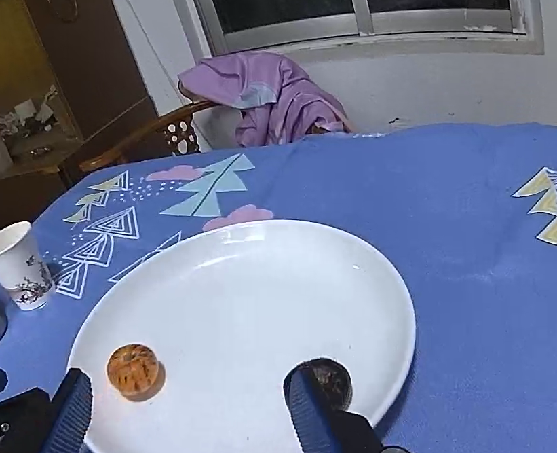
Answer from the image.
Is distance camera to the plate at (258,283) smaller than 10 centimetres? No.
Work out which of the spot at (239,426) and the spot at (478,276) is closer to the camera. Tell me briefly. Closer: the spot at (239,426)
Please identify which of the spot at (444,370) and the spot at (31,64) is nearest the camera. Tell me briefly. The spot at (444,370) is the nearer one.
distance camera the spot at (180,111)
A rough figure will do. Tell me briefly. The depth is 118 centimetres.
